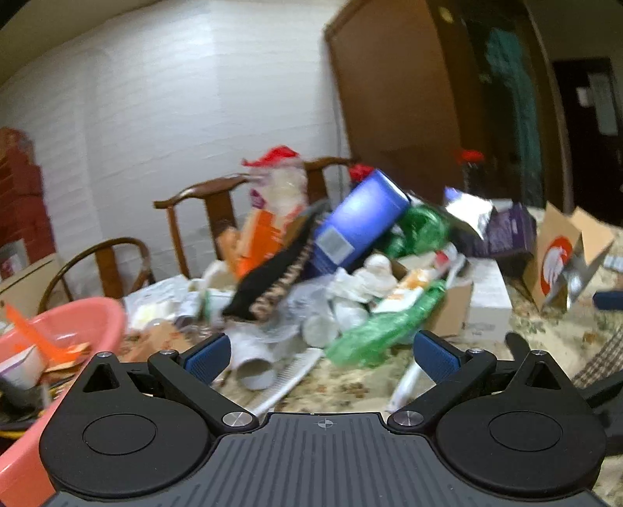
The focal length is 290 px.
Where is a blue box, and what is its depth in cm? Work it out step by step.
Pixel: (377, 203)
Opposite edges: (310, 270), (395, 185)
Size in pixels = √((395 - 310)² + (270 - 185)²) = 120 px
True size ≈ 14.7 cm
Distance = focal length · true size / size in pixels = 290 · 14.7 / 120 = 35.5 cm
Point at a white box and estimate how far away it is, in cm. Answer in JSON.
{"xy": [487, 321], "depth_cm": 24.0}
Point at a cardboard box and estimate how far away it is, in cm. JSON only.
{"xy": [572, 245], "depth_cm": 20.8}
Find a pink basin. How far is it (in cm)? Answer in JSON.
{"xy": [96, 321], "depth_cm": 26.0}
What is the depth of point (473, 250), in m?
0.337
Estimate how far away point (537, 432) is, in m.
0.044
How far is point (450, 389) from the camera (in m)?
0.070
